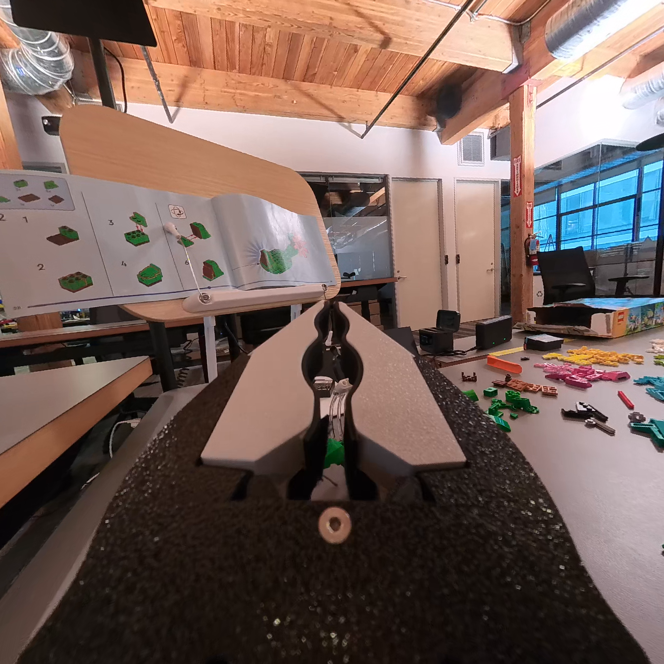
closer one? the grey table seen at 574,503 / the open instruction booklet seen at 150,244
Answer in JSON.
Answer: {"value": "grey table"}
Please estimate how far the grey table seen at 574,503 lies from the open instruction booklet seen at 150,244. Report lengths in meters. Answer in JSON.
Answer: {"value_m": 0.43}
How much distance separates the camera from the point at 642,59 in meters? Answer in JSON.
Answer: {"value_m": 3.71}
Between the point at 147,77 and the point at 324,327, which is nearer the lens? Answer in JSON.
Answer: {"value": "point at 324,327"}
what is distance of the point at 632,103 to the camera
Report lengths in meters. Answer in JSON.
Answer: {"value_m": 3.62}
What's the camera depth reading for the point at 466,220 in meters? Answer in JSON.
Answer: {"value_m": 4.76}
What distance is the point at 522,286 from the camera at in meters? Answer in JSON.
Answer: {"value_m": 3.49}
